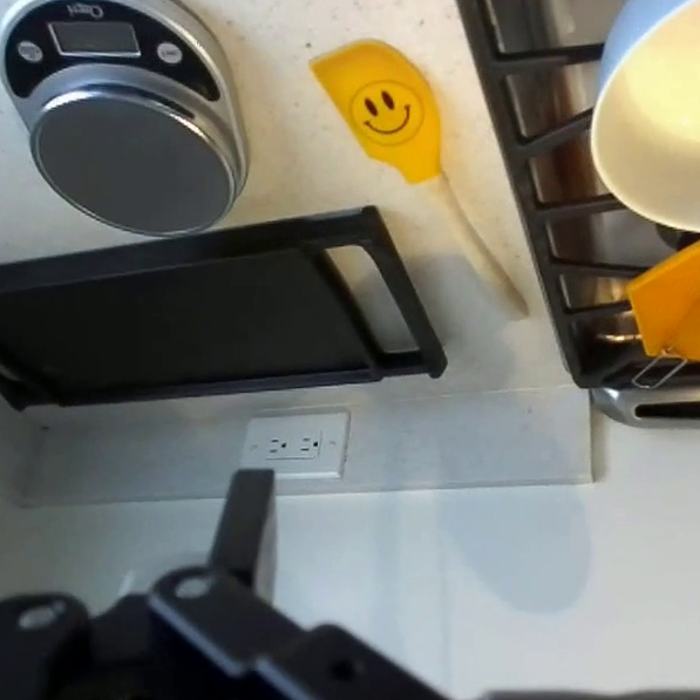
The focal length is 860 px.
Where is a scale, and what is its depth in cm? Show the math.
Location: (110, 54)
Opposite edges: (28, 130), (230, 78)
Size in the image = √((230 - 28)² + (130 - 78)²) = 209 px
Actual size ≈ 12.7 cm
Distance = focal length × actual size / size in the image = 860 × 12.7 / 209 = 52.3 cm
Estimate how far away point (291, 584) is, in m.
0.914
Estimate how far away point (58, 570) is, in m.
1.032
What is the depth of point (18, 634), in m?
0.104
